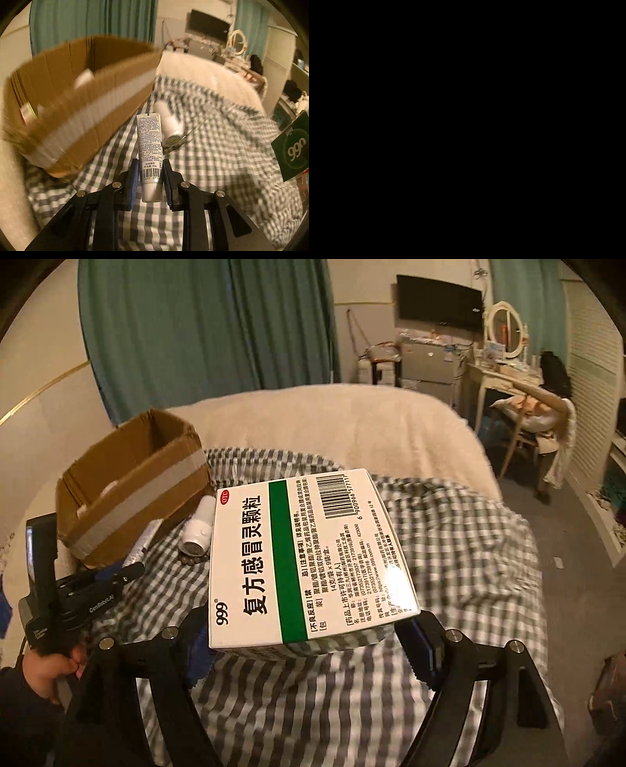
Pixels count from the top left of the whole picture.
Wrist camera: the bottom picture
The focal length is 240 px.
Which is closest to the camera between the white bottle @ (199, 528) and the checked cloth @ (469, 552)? the checked cloth
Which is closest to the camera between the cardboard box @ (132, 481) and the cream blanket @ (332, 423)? the cardboard box
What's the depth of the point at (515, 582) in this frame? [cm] ~19.9 centimetres
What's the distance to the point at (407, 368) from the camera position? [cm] ~137.4 centimetres
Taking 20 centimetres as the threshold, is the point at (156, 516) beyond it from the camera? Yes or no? yes
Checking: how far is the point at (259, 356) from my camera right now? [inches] ~75.8 inches
